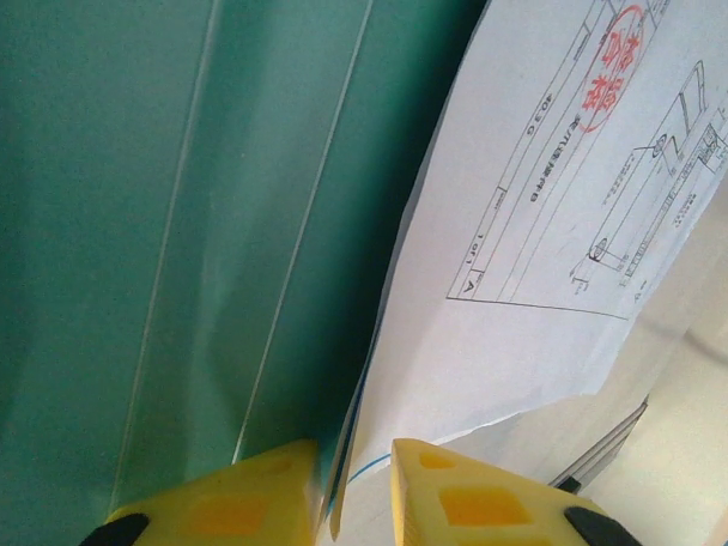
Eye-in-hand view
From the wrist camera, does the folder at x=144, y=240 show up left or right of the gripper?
left
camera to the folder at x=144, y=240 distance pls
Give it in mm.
about 56 millimetres
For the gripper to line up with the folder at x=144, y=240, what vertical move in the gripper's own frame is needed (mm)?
53 millimetres up
